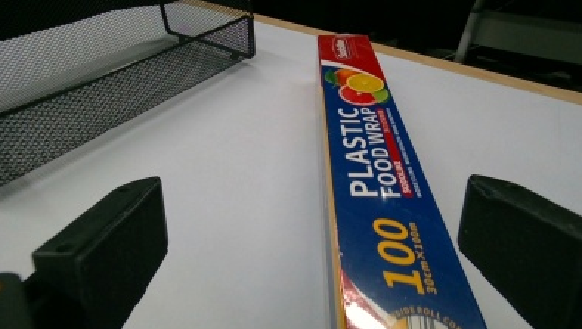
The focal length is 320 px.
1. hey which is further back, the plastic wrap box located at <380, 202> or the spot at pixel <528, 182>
Farther: the spot at pixel <528, 182>
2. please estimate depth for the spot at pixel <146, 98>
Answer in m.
About 0.302 m.
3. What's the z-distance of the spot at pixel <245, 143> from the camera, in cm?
It's 28.5 cm away.
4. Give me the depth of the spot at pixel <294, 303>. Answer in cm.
Close to 18.0 cm.
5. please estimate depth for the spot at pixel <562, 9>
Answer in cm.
It's about 132.0 cm away.
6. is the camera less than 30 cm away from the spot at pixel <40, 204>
yes
